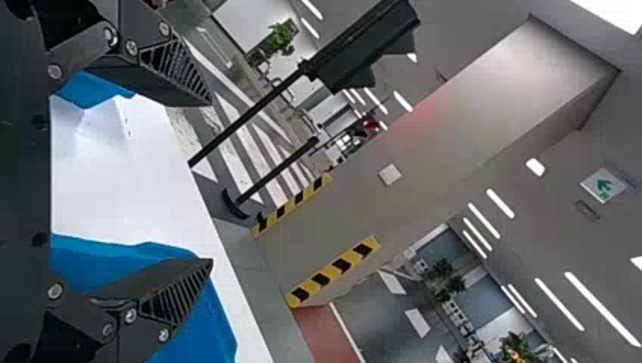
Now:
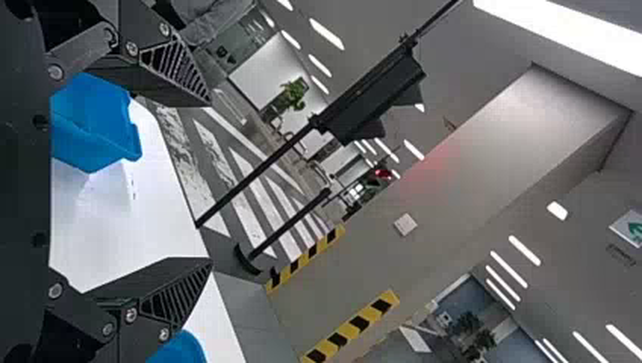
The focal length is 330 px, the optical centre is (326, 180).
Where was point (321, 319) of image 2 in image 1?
[306, 261]
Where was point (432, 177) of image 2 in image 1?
[419, 129]
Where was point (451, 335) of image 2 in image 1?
[426, 279]
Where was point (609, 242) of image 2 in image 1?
[578, 198]
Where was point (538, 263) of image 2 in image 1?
[512, 216]
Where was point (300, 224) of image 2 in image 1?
[286, 172]
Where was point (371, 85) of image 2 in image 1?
[364, 31]
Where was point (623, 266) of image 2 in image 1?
[587, 220]
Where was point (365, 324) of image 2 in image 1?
[347, 266]
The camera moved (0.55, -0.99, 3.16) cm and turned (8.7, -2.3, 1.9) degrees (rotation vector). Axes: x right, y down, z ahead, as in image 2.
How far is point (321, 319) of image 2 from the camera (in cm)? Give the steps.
In image 1: (306, 261)
Lens distortion: small
Corrected for the turn = (306, 261) rotated by (-8.7, 2.3, -1.9) degrees = (322, 317)
Disparity in y = 317 − 319 = -2 px, too small to triangulate
Depth ≈ 230.3 cm
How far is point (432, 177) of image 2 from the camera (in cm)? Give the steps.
In image 1: (419, 129)
Lens distortion: small
Corrected for the turn = (419, 129) rotated by (-8.7, 2.3, -1.9) degrees = (431, 176)
Disparity in x = 431 − 432 = -1 px, too small to triangulate
Depth ≈ 243.0 cm
